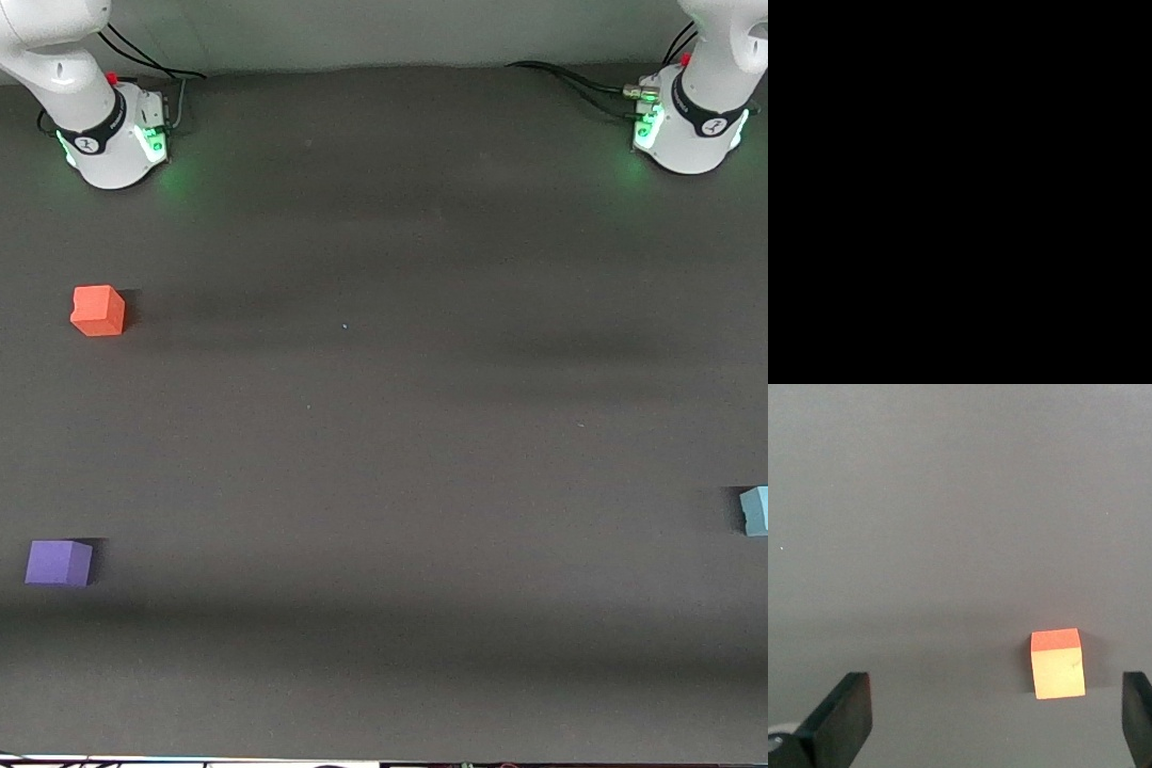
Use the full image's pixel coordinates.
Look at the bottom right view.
Width across the orange block near (1056,663), please.
(a) 6.3cm
(b) 2.0cm
(c) 3.6cm
(a)
